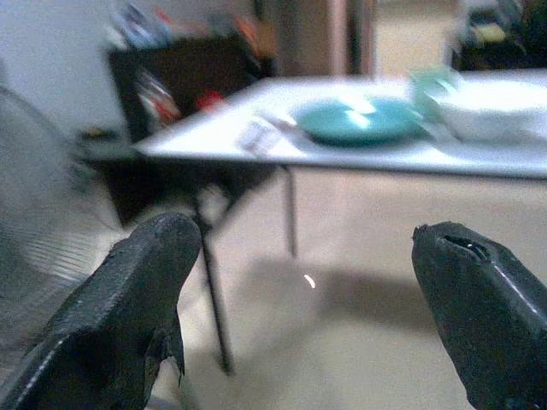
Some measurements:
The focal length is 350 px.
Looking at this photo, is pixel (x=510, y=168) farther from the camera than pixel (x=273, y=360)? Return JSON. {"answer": false}
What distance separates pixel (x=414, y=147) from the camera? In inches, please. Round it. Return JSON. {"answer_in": 20}
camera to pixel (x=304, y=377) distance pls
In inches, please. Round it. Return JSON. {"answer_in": 34}
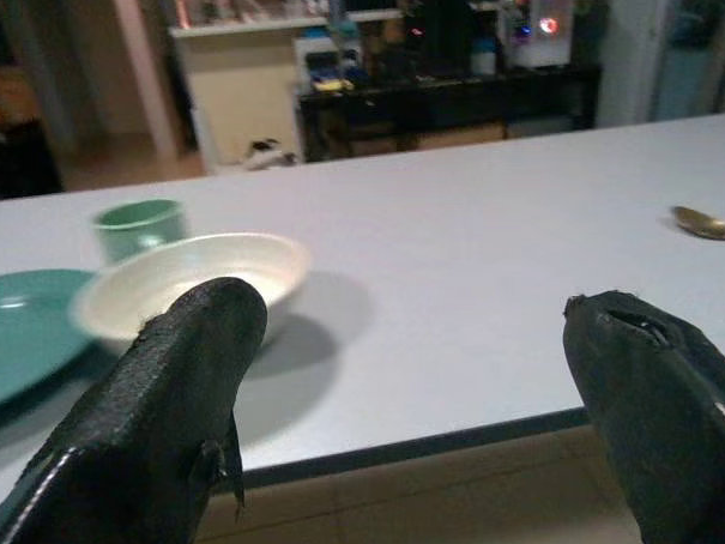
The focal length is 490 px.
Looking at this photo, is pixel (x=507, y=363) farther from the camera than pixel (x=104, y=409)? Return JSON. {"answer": true}
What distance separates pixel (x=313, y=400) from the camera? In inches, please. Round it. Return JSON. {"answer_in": 12}
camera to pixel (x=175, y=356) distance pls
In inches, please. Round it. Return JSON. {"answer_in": 3}
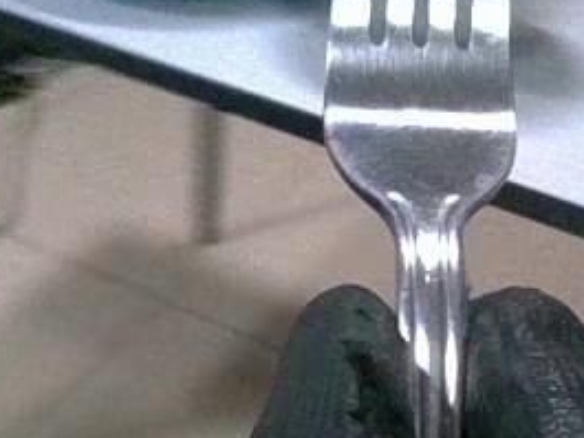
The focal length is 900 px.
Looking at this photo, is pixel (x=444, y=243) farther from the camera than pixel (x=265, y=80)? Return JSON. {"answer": false}
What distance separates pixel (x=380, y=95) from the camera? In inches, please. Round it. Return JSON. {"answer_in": 5}
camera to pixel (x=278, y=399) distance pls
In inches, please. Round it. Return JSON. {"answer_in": 3}
